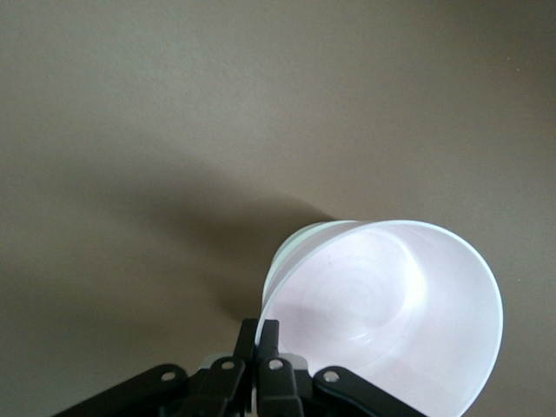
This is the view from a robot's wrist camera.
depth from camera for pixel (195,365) 299 millimetres
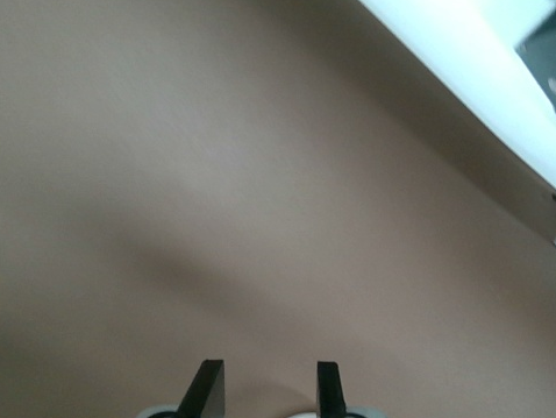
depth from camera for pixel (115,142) 372 millimetres
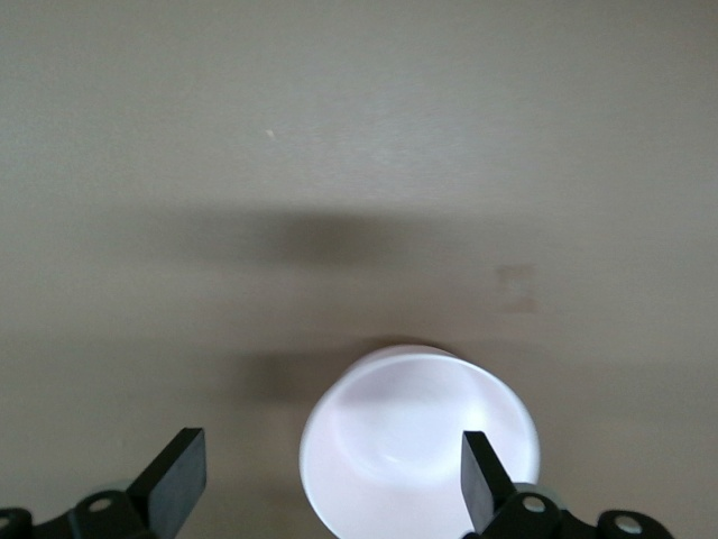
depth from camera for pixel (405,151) 237 millimetres
